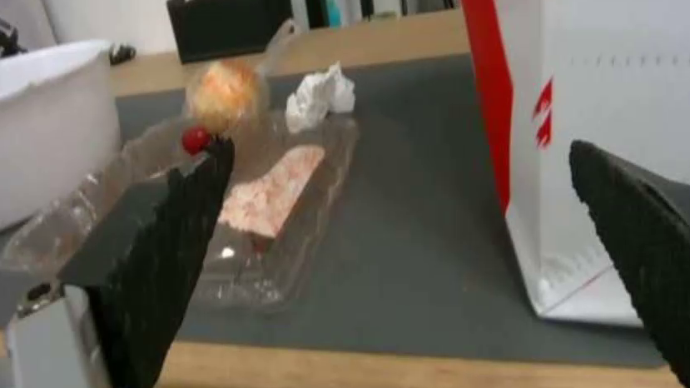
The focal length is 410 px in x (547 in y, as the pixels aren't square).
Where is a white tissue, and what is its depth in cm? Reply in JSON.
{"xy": [324, 92], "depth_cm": 44.4}
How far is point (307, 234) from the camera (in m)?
0.289
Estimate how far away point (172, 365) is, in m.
0.222
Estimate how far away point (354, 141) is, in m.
0.391
